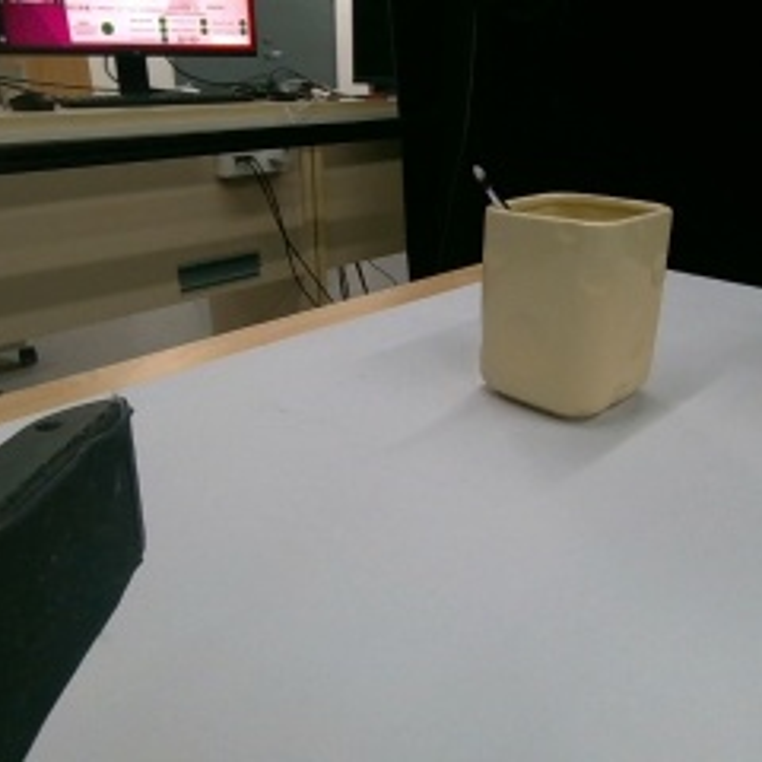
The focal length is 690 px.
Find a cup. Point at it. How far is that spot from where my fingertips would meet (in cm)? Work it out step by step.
Where the fingertips would meet: pixel (453, 427), depth: about 11.4 cm
Cup: pixel (573, 300), depth: about 34.8 cm
Forward = object depth - fingertip depth = 34.8 - 11.4 = 23.4 cm
Right of the fingertips: about 8.0 cm
Down from the fingertips: about -4.9 cm
Total distance = sqrt(forward^2 + right^2 + down^2) = sqrt(23.4^2 + 8.0^2 + (-4.9)^2) = 25.2 cm
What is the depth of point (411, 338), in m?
0.51
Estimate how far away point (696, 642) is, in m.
0.23
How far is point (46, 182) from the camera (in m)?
1.31
